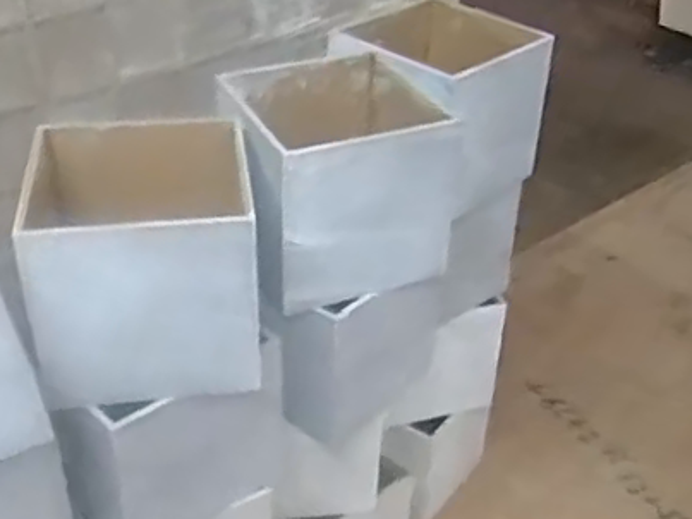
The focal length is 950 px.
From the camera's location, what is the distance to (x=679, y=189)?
4.448 feet

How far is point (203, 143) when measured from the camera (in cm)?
53.0

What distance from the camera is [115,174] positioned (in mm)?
529

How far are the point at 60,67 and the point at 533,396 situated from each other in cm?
70.3

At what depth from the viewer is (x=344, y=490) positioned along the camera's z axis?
677 mm

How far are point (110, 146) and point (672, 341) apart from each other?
2.526 ft

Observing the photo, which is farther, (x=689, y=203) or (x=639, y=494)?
(x=689, y=203)

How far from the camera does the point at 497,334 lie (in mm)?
770

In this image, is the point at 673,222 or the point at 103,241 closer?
the point at 103,241

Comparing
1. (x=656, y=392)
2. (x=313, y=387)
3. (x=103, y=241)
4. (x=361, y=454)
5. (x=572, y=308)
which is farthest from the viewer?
(x=572, y=308)

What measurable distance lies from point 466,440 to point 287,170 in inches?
16.35

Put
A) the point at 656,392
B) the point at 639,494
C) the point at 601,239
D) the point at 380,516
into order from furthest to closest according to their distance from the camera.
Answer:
the point at 601,239 → the point at 656,392 → the point at 639,494 → the point at 380,516

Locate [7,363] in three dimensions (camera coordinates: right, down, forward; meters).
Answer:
(-0.147, 0.045, 0.416)

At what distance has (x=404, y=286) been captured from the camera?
58.8cm

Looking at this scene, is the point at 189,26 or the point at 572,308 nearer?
the point at 572,308

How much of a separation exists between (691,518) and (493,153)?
1.363ft

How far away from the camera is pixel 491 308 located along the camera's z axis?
0.76m

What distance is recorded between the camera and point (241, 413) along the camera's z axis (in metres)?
0.55

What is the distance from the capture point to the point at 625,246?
1.28 meters

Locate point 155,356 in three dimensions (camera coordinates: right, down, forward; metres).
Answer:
(-0.095, 0.049, 0.478)

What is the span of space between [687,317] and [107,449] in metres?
0.82

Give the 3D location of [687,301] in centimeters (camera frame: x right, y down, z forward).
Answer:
(41.3, 5.1, 114.9)

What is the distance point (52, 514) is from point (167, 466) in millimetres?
64
